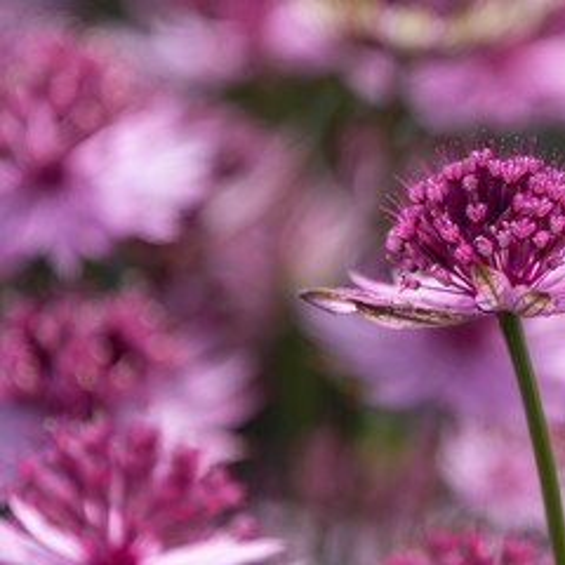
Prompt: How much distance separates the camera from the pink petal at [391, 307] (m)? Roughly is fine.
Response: 0.28 metres

